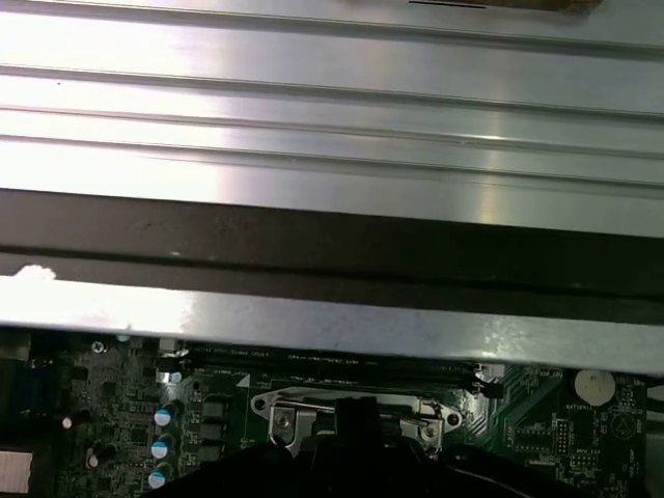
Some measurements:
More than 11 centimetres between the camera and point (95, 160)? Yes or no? Yes.
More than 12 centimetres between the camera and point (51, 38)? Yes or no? Yes.
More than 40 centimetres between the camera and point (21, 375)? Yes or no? No.
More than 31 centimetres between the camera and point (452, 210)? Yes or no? No.
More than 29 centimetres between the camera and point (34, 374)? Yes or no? No.
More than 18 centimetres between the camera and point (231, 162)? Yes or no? Yes.
